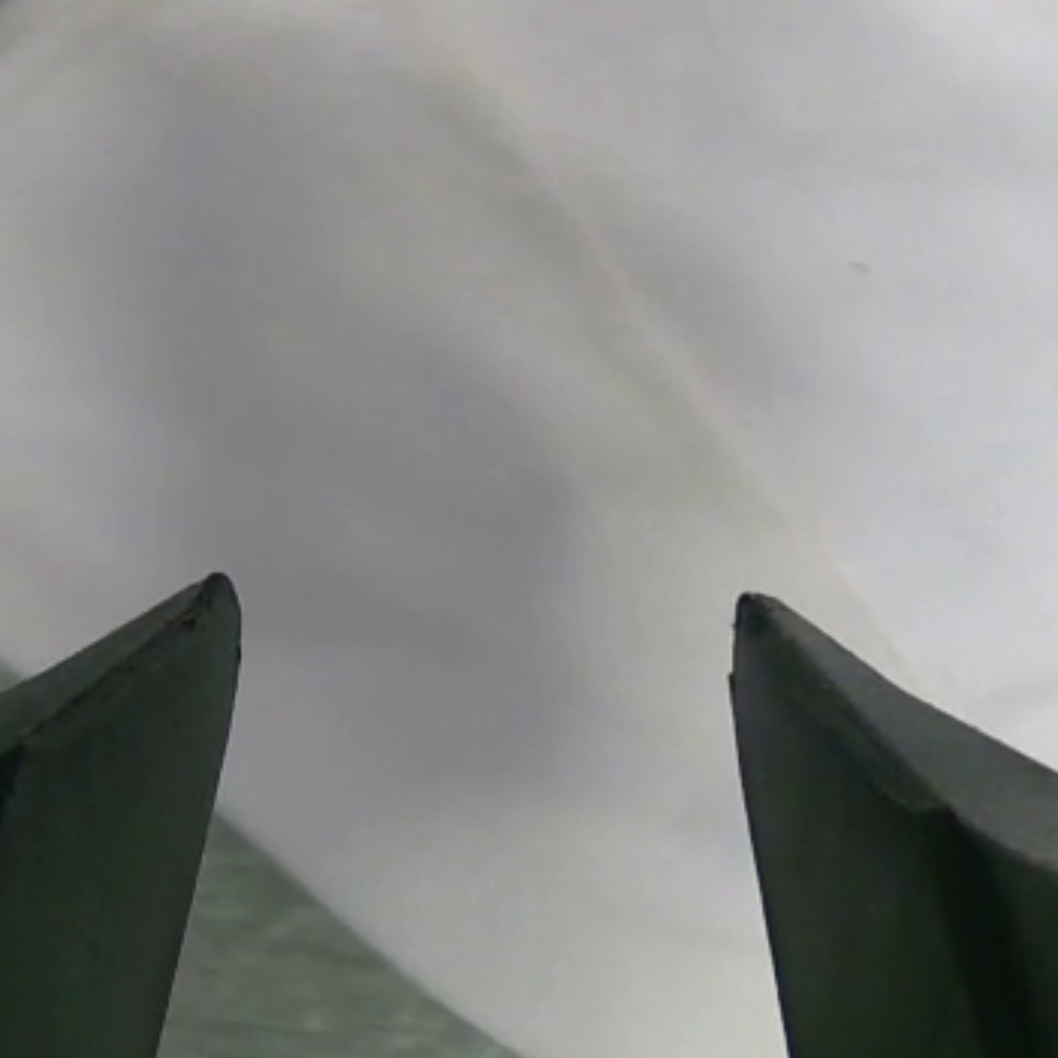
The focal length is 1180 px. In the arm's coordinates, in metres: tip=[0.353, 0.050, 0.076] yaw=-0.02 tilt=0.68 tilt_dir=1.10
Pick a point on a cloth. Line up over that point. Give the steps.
Cloth: at (571, 194)
Where the gripper would land: (376, 478)
Gap right in the picture ~ 0.035 m
Gap up in the picture ~ 0.049 m
Picture right, in the arm's axes = (cos(yaw), sin(yaw)) = (cos(-0.02), sin(-0.02)) = (1.000, -0.020)
Picture up, in the arm's axes = (-sin(yaw), cos(yaw)) = (0.020, 1.000)
Move = gap right * picture right + gap up * picture up = 0.035 * (1.000, -0.020) + 0.049 * (0.020, 1.000) = (0.036, 0.048) m
New position = tip + move = (0.353, 0.050) + (0.036, 0.048) = (0.389, 0.098) m
Distance to move = sqrt(0.036**2 + 0.048**2) = 0.060 m
Lined up to begin with (within 0.02 m)? 0.060 >= 0.02, so no
